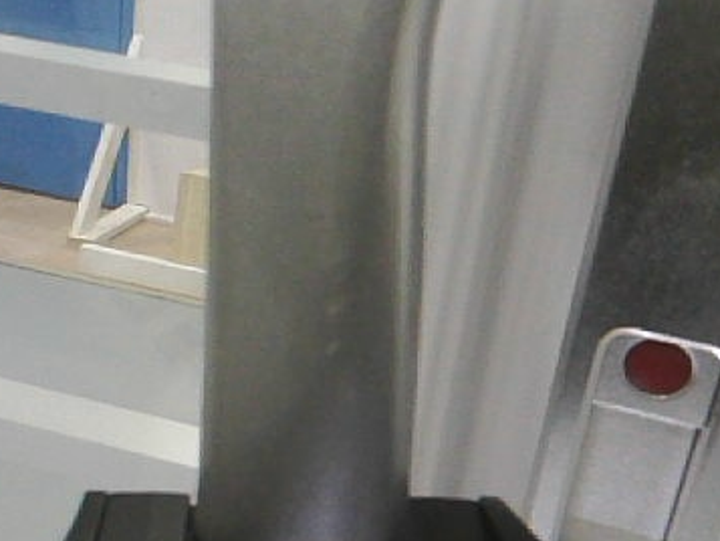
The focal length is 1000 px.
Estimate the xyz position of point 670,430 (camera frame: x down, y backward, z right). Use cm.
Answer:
(3.6, -22.8, 6.9)

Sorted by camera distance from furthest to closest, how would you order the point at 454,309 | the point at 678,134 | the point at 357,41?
the point at 454,309, the point at 678,134, the point at 357,41

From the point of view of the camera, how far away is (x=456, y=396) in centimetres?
27.4

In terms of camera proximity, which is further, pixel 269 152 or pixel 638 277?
pixel 638 277

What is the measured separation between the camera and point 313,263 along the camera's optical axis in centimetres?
8.9

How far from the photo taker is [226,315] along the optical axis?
92 mm

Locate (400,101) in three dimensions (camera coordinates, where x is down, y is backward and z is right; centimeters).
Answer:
(-1.4, -8.5, 0.3)

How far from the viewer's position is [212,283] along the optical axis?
0.092 meters

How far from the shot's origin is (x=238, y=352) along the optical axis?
0.303 feet

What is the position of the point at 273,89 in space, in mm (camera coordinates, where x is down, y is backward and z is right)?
(-15, -84, -7)

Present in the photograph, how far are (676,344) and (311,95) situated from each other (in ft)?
0.516

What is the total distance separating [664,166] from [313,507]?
0.133 meters

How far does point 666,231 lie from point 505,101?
0.144 ft

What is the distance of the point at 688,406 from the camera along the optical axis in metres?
0.224

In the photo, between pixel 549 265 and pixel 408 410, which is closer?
pixel 408 410

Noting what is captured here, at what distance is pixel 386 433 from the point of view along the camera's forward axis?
0.095 metres

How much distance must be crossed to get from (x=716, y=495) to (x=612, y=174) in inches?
2.98

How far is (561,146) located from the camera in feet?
0.692

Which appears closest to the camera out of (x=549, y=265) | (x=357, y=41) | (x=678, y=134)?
(x=357, y=41)

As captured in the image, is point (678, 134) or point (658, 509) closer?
point (678, 134)

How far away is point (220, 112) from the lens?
0.085 meters

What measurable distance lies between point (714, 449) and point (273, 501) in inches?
6.03

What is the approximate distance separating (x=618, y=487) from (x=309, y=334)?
169 millimetres
